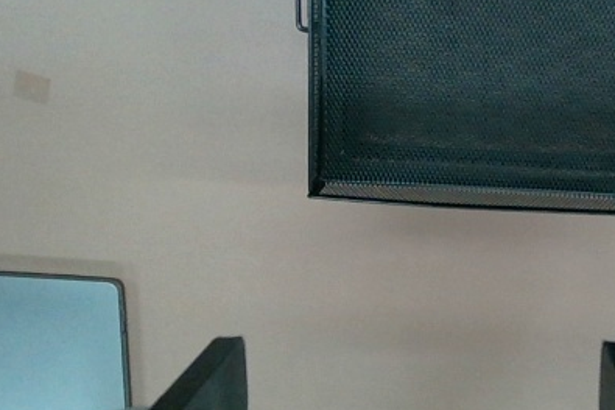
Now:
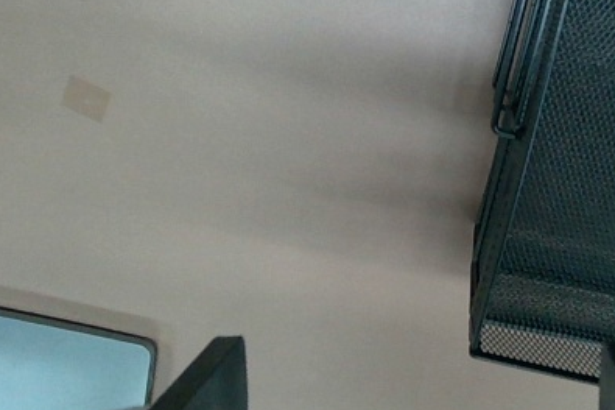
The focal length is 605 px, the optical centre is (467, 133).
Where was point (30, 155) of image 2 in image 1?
out of view
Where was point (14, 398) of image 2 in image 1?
[17, 346]
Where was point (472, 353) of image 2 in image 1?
[313, 195]
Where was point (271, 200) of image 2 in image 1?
[190, 145]
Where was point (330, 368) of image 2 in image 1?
[265, 280]
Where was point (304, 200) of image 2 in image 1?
[215, 140]
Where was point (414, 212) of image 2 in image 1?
[305, 136]
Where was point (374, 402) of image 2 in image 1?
[306, 305]
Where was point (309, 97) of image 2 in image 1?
[203, 55]
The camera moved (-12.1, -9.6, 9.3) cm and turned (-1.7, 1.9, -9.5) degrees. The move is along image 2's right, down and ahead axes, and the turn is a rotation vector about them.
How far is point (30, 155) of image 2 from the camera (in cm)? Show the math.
In image 1: out of view, so can't triangulate
Depth by eye ~ 42.7 cm
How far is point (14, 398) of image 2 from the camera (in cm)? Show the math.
In image 1: (17, 346)
Lens distortion: too large to triangulate
Depth by eye ~ 47.0 cm
